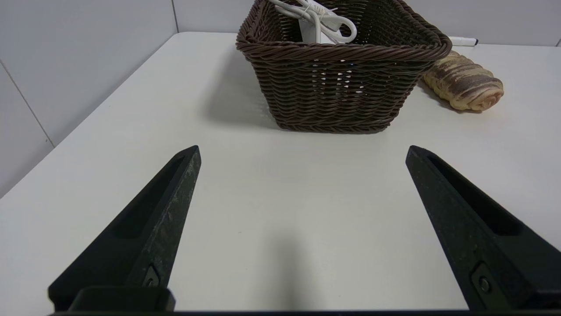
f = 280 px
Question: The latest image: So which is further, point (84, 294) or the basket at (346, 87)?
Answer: The basket at (346, 87).

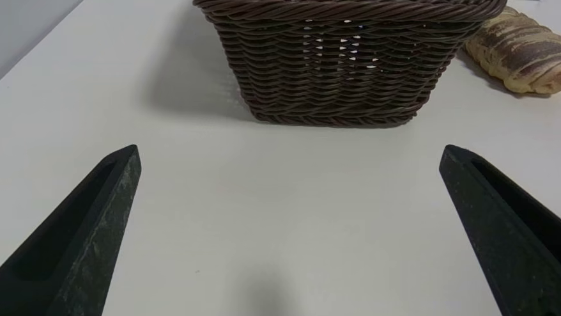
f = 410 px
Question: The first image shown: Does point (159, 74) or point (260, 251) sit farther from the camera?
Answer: Point (159, 74).

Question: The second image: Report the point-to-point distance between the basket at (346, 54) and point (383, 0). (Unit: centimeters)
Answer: 4.0cm.

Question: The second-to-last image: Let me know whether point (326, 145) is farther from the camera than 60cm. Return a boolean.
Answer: False

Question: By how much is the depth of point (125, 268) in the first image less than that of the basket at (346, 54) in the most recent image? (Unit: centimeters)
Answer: 21.2cm.

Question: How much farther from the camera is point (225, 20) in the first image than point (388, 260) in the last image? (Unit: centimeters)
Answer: 33.9cm.

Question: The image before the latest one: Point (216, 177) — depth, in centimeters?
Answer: 28.5cm.

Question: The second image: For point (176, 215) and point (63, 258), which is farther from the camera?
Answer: Point (176, 215).

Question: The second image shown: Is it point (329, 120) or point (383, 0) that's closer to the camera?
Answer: Point (383, 0).

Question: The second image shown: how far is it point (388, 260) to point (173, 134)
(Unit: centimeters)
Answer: 18.4cm.

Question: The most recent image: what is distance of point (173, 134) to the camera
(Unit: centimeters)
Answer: 32.3cm.

